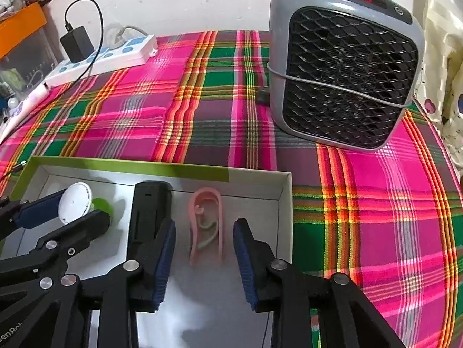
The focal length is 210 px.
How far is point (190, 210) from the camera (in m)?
0.132
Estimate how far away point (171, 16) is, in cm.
36.6
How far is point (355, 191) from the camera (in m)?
0.134
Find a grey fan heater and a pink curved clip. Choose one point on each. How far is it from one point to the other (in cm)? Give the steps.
Grey fan heater: pixel (346, 50), depth ≈ 9.0 cm
Pink curved clip: pixel (206, 194), depth ≈ 13.6 cm
Difference in the image plane ≈ 12.0 cm
Depth difference = 13.6 - 9.0 = 4.6 cm
Straight-line distance = √(difference in the image plane² + depth difference²) = √(12.0² + 4.6²) = 12.9 cm
